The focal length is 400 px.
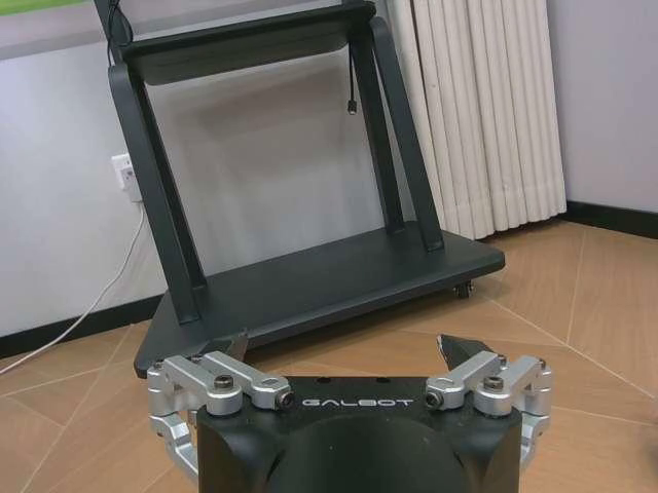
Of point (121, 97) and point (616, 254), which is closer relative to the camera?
point (121, 97)

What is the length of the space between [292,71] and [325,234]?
0.433 m

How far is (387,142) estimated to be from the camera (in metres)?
0.980

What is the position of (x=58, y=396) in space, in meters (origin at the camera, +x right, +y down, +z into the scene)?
(-0.519, 0.288, 0.780)

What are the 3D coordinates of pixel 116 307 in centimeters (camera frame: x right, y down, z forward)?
(-55.0, 15.3, 106.3)

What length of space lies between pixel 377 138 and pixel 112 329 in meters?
0.853

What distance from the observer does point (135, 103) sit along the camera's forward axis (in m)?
0.735

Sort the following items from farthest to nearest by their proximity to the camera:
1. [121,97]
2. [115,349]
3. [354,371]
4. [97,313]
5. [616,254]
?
1. [97,313]
2. [115,349]
3. [616,254]
4. [121,97]
5. [354,371]

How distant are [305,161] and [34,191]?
2.196 feet

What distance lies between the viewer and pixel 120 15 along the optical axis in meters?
0.804

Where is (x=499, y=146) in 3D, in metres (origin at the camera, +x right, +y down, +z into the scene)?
(0.439, -0.260, 1.001)

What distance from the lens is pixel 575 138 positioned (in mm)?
1017

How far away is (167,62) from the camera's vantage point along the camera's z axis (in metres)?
0.762

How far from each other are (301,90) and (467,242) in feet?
1.851

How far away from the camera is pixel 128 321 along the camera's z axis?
1074 mm

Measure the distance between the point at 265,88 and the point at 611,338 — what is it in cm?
89.1

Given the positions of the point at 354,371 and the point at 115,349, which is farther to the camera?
the point at 115,349

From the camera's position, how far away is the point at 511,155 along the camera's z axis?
1010 mm

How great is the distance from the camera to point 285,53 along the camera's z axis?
0.907 metres

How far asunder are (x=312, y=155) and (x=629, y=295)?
75.4 centimetres

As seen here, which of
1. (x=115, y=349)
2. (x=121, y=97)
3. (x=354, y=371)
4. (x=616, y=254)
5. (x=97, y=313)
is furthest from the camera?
(x=97, y=313)

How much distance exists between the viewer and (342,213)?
3.673 feet
